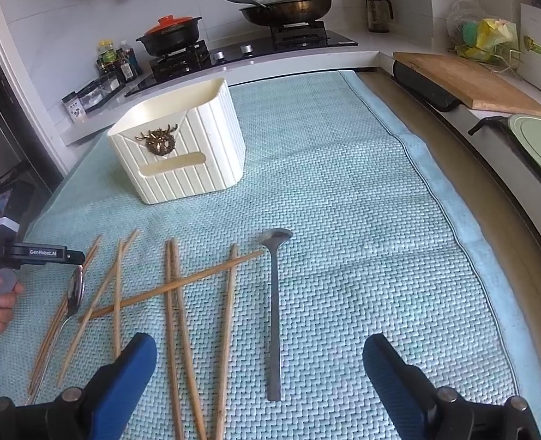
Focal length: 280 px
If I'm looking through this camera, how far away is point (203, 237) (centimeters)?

32.4 cm, roughly.

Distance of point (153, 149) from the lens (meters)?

Approximately 0.333 m.

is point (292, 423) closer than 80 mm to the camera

no

